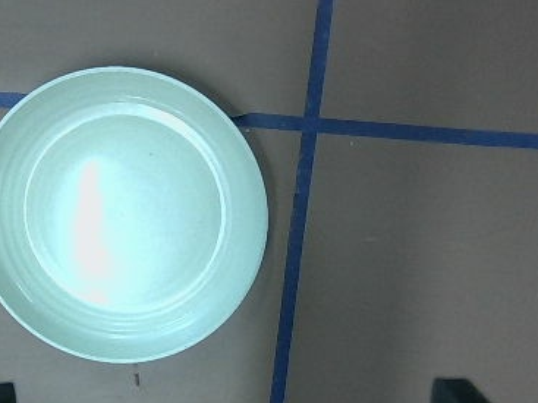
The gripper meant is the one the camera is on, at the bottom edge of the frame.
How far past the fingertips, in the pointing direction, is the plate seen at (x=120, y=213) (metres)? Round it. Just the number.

0.31

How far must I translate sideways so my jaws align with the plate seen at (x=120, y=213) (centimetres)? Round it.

5 left

